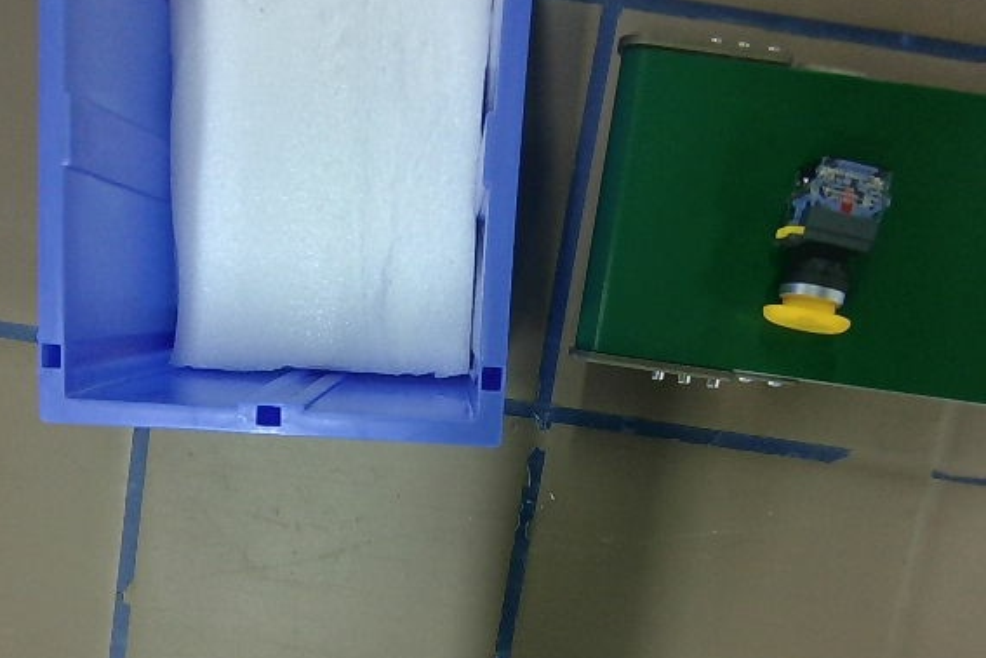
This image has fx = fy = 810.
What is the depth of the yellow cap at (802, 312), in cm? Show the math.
Real span ≈ 4.1 cm
Opposite edges: (766, 305), (849, 322)
Span in the image = √((849 − 766)² + (322 − 305)²) = 85 px
Depth = focal length × real span / span in the image = 810 × 4.1 / 85 = 39.1 cm
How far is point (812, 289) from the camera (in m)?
0.40
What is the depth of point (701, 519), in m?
0.50
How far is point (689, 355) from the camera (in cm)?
41.1
